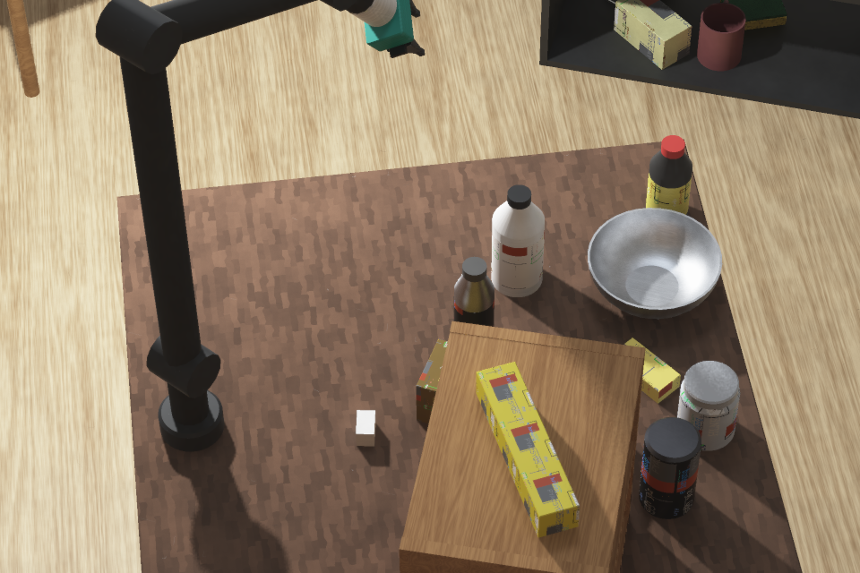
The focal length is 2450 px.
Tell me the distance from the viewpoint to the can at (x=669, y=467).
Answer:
283 centimeters
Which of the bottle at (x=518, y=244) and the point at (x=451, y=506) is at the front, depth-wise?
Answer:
The point at (x=451, y=506)
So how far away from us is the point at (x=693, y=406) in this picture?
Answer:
292 centimeters
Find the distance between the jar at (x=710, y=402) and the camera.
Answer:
291 centimeters
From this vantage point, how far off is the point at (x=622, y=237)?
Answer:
317 centimeters
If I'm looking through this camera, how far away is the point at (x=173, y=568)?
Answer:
288 centimeters
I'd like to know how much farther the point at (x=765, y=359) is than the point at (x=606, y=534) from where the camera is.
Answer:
151 centimeters
